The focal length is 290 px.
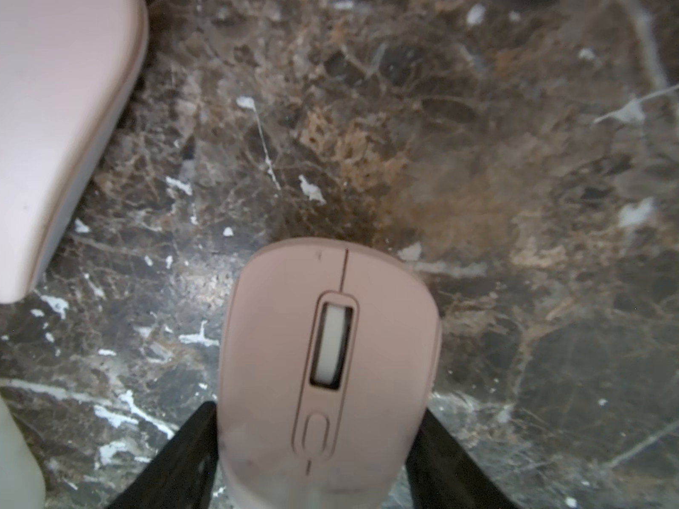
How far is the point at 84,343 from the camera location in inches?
4.11

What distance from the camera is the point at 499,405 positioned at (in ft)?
0.366

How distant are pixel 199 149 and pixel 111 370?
9.4 centimetres

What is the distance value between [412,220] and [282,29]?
0.060 m

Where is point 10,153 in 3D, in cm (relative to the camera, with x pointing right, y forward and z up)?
(-7.9, 6.1, 2.3)

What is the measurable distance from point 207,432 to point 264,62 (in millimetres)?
97

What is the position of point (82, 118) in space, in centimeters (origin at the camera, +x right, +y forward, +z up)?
(-6.2, 6.3, 3.1)

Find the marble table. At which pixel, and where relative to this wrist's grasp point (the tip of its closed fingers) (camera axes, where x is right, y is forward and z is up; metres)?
(523, 176), offset (0.060, -0.010, 0.071)

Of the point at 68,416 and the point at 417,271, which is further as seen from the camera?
the point at 68,416

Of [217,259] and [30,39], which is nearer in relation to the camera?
[30,39]

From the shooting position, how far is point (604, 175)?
86 mm

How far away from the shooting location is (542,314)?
0.327 feet

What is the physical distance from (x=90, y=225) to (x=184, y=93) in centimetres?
5.4

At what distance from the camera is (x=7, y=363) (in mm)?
108

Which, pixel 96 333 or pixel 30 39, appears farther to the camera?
pixel 96 333

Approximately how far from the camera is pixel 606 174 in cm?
8.6

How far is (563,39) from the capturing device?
75 millimetres

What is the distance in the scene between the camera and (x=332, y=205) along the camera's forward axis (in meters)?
0.087
